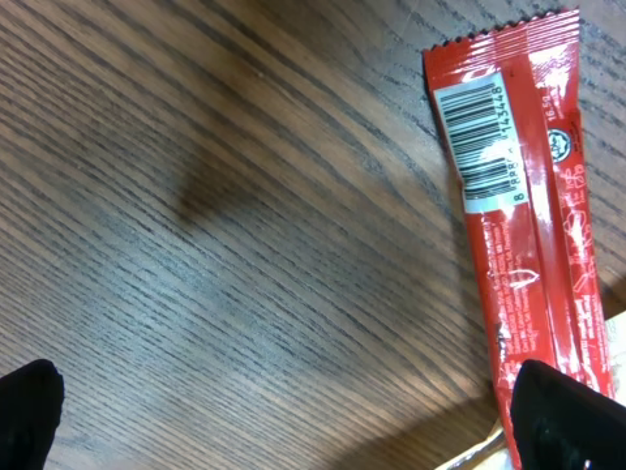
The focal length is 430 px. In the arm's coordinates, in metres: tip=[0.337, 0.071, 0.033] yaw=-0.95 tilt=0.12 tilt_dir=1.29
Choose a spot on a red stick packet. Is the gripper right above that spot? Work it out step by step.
Red stick packet: pixel (504, 76)
Where the gripper would land: (287, 298)
Error right in the picture: about 0.050 m
Error up in the picture: about 0.066 m
Picture right, in the arm's axes = (cos(yaw), sin(yaw)) = (cos(-0.95), sin(-0.95)) = (0.582, -0.813)
Picture up, in the arm's axes = (-sin(yaw), cos(yaw)) = (0.813, 0.582)
Move = error right * picture right + error up * picture up = 0.050 * (0.582, -0.813) + 0.066 * (0.813, 0.582) = (0.083, -0.002) m
Target = tip + move = (0.337, 0.071) + (0.083, -0.002) = (0.420, 0.069) m
Distance to move = sqrt(0.083^2 + (-0.002)^2) = 0.083 m
Lined up (within 0.02 m)? 0.083 >= 0.02, so no
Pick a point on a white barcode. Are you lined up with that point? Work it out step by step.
White barcode: pixel (475, 109)
Where the gripper would land: (287, 298)
Error right in the picture: about 0.045 m
Error up in the picture: about 0.059 m
Picture right, in the arm's axes = (cos(yaw), sin(yaw)) = (cos(-0.95), sin(-0.95)) = (0.582, -0.813)
Picture up, in the arm's axes = (-sin(yaw), cos(yaw)) = (0.813, 0.582)
Move = error right * picture right + error up * picture up = 0.045 * (0.582, -0.813) + 0.059 * (0.813, 0.582) = (0.074, -0.002) m
Target = tip + move = (0.337, 0.071) + (0.074, -0.002) = (0.411, 0.069) m
Distance to move = sqrt(0.074^2 + (-0.002)^2) = 0.074 m
Lined up (within 0.02 m)? 0.074 >= 0.02, so no
